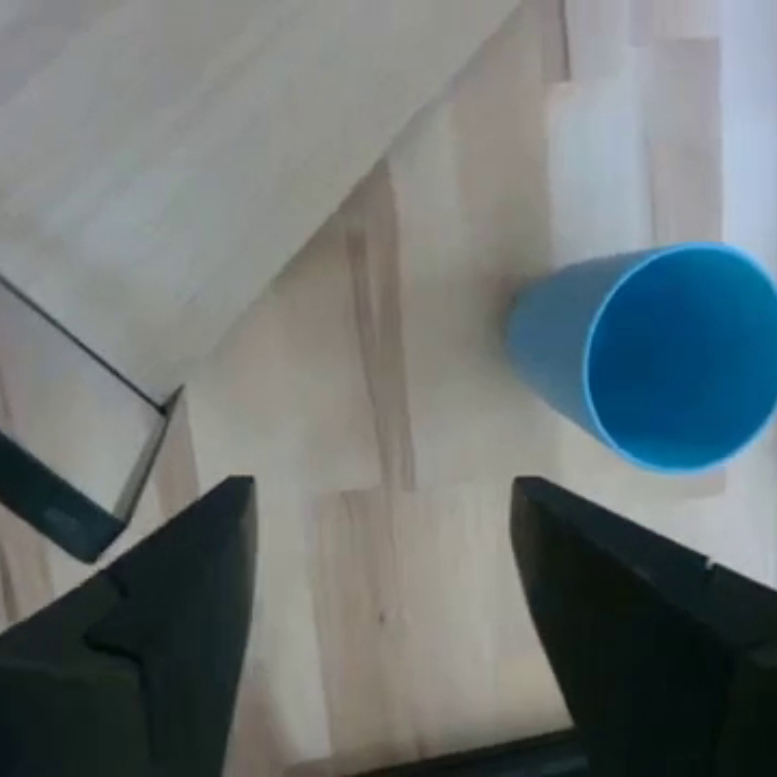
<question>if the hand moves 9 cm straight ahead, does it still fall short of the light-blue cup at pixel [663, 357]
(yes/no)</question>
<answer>Yes</answer>
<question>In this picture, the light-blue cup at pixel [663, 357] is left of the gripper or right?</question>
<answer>Right</answer>
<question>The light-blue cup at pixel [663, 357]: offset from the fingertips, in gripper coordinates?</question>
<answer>Right by 12.8 cm, down by 3.7 cm, forward by 18.8 cm</answer>
